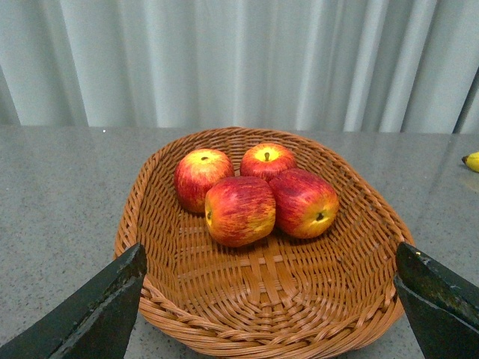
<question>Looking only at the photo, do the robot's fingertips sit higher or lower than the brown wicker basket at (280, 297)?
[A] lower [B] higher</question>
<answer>[B] higher</answer>
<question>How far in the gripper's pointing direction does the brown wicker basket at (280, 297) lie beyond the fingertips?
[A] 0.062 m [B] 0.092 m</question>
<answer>[B] 0.092 m</answer>
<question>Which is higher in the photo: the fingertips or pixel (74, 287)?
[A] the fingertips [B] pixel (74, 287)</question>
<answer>[A] the fingertips</answer>
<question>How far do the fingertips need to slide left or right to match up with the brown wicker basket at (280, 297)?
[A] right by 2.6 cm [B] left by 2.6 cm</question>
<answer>[A] right by 2.6 cm</answer>
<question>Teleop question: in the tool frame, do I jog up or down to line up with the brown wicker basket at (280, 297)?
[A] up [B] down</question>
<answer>[B] down</answer>
